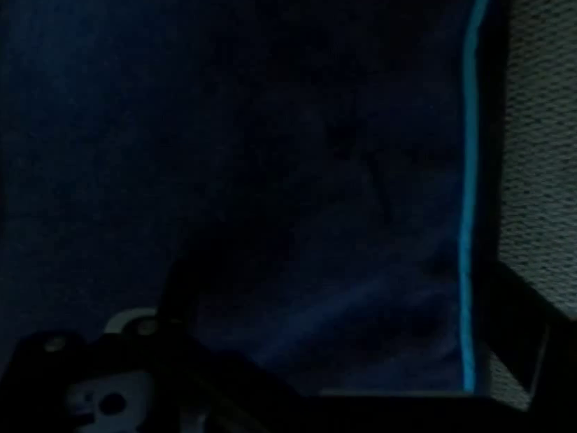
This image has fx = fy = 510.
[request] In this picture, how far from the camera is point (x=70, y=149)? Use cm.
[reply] 19.3
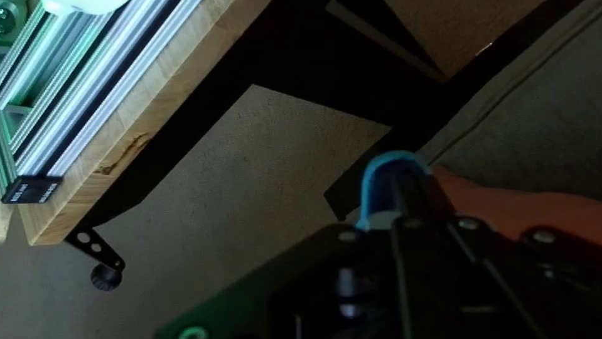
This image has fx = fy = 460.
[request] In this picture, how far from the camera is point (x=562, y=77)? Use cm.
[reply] 46.3
